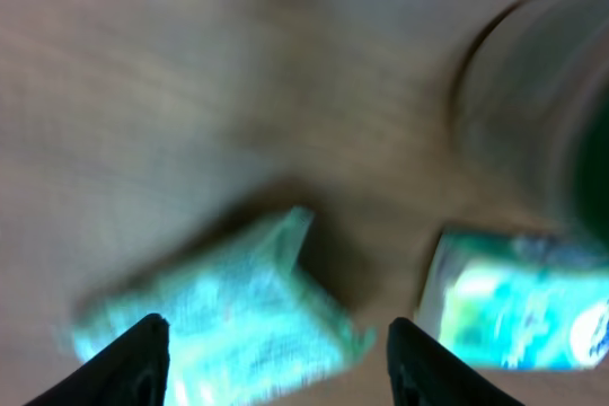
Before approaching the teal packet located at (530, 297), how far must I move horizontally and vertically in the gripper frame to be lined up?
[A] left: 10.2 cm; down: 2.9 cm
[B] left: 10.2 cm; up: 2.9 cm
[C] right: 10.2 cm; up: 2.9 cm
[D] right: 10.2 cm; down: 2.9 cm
[D] right: 10.2 cm; down: 2.9 cm
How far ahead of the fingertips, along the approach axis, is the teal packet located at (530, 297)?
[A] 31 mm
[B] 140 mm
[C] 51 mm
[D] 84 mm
[C] 51 mm
